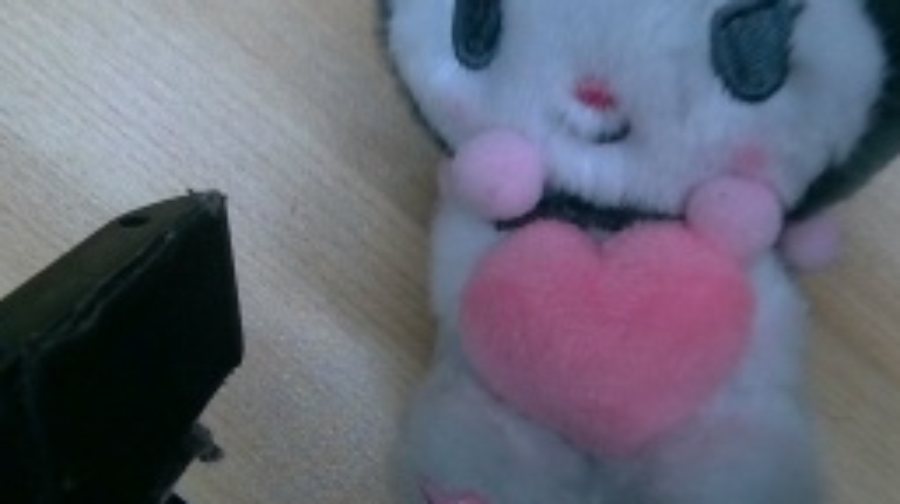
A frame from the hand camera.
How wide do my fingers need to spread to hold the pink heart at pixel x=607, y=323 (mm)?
28
